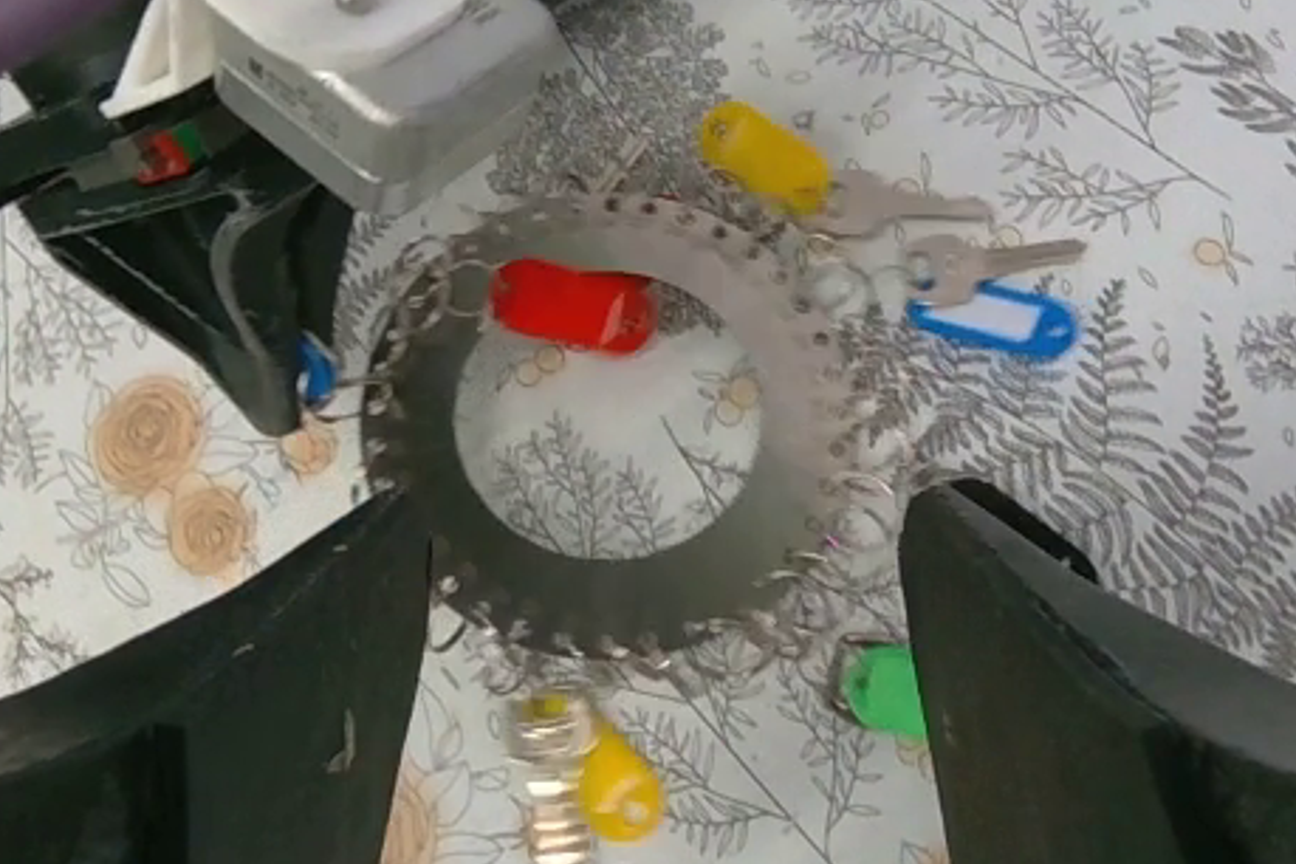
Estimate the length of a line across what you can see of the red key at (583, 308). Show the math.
Physical size ≈ 4.6 cm
Edge pixels: (493, 295), (650, 318)
Apparent size = √((650 - 493)² + (318 - 295)²) = 159 px
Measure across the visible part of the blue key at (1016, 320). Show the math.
Physical size ≈ 4.7 cm
Edge pixels: (912, 300), (1075, 332)
Apparent size = √((1075 - 912)² + (332 - 300)²) = 166 px
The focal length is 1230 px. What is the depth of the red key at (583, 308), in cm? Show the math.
Distance from the camera = focal length × physical size / apparent size = 1230 × 4.6 / 159 = 35.6 cm
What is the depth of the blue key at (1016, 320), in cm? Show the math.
Distance from the camera = focal length × physical size / apparent size = 1230 × 4.7 / 166 = 34.8 cm
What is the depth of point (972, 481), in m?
0.340
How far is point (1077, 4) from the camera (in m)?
0.383
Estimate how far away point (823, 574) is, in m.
0.339
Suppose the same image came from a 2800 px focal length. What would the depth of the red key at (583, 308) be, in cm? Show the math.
Distance from the camera = focal length × physical size / apparent size = 2800 × 4.6 / 159 = 81.0 cm
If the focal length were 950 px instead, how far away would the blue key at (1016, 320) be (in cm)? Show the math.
Distance from the camera = focal length × physical size / apparent size = 950 × 4.7 / 166 = 26.9 cm
